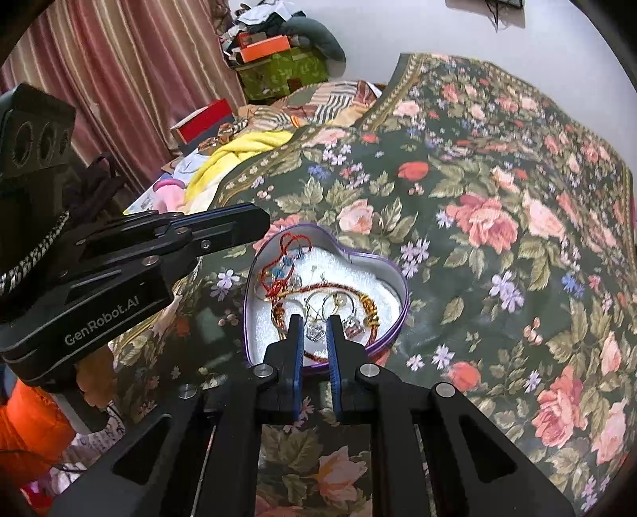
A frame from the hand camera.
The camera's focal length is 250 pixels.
For this image, is the spot at (497, 282) less than 9.9 centimeters away from the camera? Answer yes or no.
Answer:
No
how far apart the spot at (497, 282) and the spot at (247, 168)
Answer:
Roughly 29.3 centimeters
Depth reading at the spot at (155, 216)?
Answer:
Roughly 12.4 centimeters
Let me know whether the spot at (361, 102) is farther from the camera than 40 centimeters. Answer yes or no.
Answer:
Yes
Is distance camera to the spot at (482, 235) smaller than 23 centimeters? Answer yes or no.
Answer:
Yes
Say the depth of the spot at (498, 312).
Answer:
Roughly 12.3 centimeters
the depth at the spot at (247, 168)?
Answer:
Roughly 29.1 centimeters
How far into the scene is the spot at (303, 204), counting from the camera?
Answer:
Roughly 22.5 centimeters
